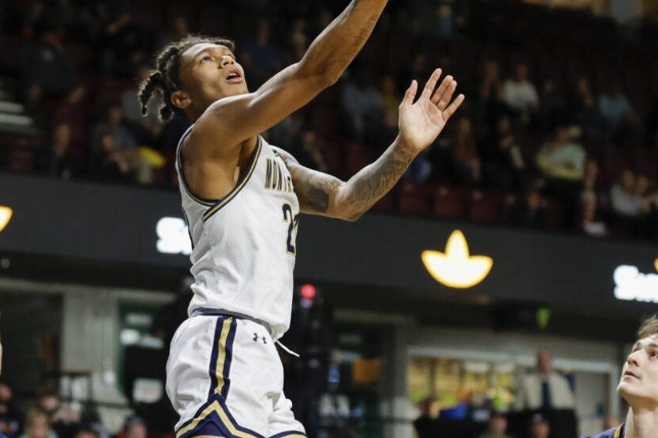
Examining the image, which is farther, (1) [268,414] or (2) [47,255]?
(2) [47,255]

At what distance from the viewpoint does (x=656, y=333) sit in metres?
5.42

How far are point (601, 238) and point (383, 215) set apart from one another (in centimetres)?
254

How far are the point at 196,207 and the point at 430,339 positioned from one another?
1476 centimetres

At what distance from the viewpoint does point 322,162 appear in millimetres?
15418

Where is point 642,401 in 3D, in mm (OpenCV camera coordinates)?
(1017, 591, 5189)

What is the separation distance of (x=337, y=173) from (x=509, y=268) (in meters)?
1.98

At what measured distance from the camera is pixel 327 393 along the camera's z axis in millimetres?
14325

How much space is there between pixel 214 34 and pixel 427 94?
12.5m

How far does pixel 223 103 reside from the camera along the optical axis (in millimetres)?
4898

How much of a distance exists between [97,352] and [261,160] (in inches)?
485

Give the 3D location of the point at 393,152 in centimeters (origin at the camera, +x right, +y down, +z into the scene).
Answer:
(21, -22, 524)

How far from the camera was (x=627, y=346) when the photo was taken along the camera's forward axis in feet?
67.4

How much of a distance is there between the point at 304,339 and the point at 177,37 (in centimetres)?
494

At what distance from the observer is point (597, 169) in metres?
17.8

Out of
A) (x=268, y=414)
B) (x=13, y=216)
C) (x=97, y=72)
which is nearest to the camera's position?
(x=268, y=414)

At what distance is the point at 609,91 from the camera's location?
19.9 meters

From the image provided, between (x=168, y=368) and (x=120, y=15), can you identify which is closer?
(x=168, y=368)

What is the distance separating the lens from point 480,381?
19.7 meters

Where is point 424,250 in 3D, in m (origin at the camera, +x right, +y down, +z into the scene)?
(0.93, 0.30, 15.54)

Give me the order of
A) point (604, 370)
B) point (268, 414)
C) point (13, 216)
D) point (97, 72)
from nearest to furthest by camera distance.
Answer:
1. point (268, 414)
2. point (13, 216)
3. point (97, 72)
4. point (604, 370)

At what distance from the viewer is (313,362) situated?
12.5 metres

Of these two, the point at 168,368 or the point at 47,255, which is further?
the point at 47,255
